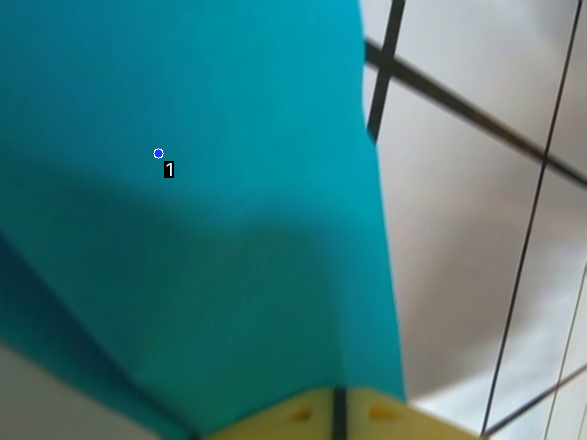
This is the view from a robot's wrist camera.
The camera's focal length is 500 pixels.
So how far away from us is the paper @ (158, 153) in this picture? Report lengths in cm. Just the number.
5.9
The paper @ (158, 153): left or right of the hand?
left
